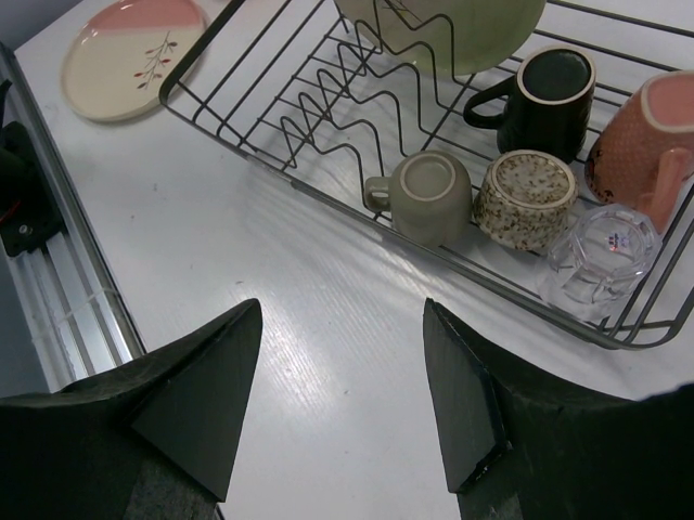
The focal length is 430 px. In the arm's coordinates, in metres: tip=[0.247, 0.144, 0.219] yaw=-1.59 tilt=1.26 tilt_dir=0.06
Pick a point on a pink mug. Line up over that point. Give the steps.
Pink mug: pixel (640, 163)
Spot straight below the gripper: (415, 375)
Offset right in the picture ≈ 0.163 m
Offset up in the picture ≈ 0.122 m
Picture right, in the arm's axes = (cos(yaw), sin(yaw)) = (cos(-1.59), sin(-1.59)) = (-0.019, -1.000)
Picture up, in the arm's axes = (-sin(yaw), cos(yaw)) = (1.000, -0.019)
Move = offset right * picture right + offset up * picture up = 0.163 * (-0.019, -1.000) + 0.122 * (1.000, -0.019) = (0.119, -0.165) m
Target = tip + move = (0.247, 0.144) + (0.119, -0.165) = (0.366, -0.021) m
Distance to move = sqrt(0.119^2 + (-0.165)^2) = 0.203 m
Lined up to begin with (within 0.02 m)? 0.203 >= 0.02, so no
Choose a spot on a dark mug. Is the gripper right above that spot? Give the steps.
Dark mug: pixel (545, 116)
Spot straight below the gripper: (415, 375)
Offset right in the picture ≈ 0.109 m
Offset up in the picture ≈ 0.162 m
Picture right, in the arm's axes = (cos(yaw), sin(yaw)) = (cos(-1.59), sin(-1.59)) = (-0.019, -1.000)
Picture up, in the arm's axes = (-sin(yaw), cos(yaw)) = (1.000, -0.019)
Move = offset right * picture right + offset up * picture up = 0.109 * (-0.019, -1.000) + 0.162 * (1.000, -0.019) = (0.160, -0.112) m
Target = tip + move = (0.247, 0.144) + (0.160, -0.112) = (0.407, 0.032) m
Distance to move = sqrt(0.160^2 + (-0.112)^2) = 0.195 m
Lined up (within 0.02 m)? 0.195 >= 0.02, so no
